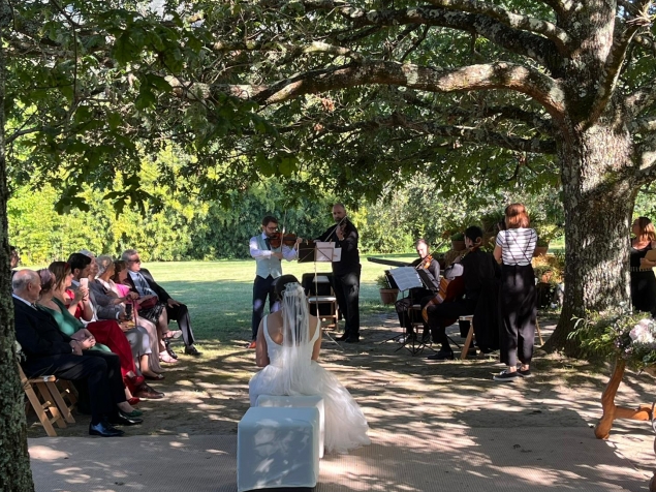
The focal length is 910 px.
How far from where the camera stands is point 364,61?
9684 millimetres

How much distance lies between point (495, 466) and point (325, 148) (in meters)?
8.65

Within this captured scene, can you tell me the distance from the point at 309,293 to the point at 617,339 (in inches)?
388

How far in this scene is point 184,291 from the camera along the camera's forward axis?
26522 mm

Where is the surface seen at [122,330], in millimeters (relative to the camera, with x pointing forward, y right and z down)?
(9695, -2198, 900)

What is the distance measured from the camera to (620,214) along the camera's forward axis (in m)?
10.5

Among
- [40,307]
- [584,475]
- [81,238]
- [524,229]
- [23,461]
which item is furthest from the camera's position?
[81,238]

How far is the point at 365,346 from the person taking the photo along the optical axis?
535 inches

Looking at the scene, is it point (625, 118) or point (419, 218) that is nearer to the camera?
point (625, 118)

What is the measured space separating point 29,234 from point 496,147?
1152 inches

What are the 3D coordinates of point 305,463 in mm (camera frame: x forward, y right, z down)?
(5968, -150, 1431)

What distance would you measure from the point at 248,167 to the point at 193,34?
893 cm

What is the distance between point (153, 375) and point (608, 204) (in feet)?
18.5

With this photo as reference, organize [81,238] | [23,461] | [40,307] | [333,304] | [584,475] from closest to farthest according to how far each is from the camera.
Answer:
[23,461], [584,475], [40,307], [333,304], [81,238]

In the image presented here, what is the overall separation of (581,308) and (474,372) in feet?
4.81

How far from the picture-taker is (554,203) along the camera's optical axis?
23.5 meters

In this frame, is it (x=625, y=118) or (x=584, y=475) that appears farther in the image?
(x=625, y=118)

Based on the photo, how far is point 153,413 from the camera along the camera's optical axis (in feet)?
28.6

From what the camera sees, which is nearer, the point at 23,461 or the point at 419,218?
the point at 23,461

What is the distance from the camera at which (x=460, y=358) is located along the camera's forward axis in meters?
12.1

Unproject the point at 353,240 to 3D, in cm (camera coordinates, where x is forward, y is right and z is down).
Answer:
(1396, 40, -9)

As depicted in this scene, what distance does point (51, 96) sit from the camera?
9110 millimetres

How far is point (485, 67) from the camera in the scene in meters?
10.2
